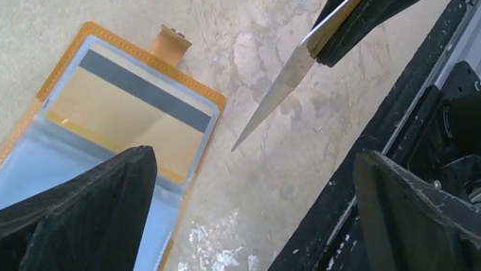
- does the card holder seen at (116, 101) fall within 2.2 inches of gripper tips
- no
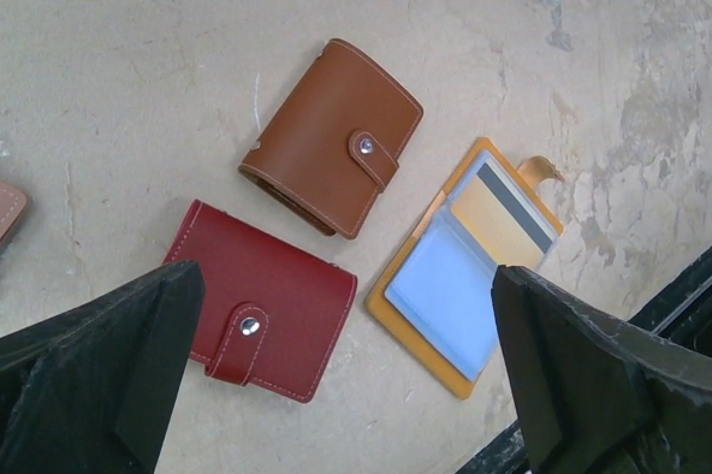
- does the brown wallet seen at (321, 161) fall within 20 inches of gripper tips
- yes
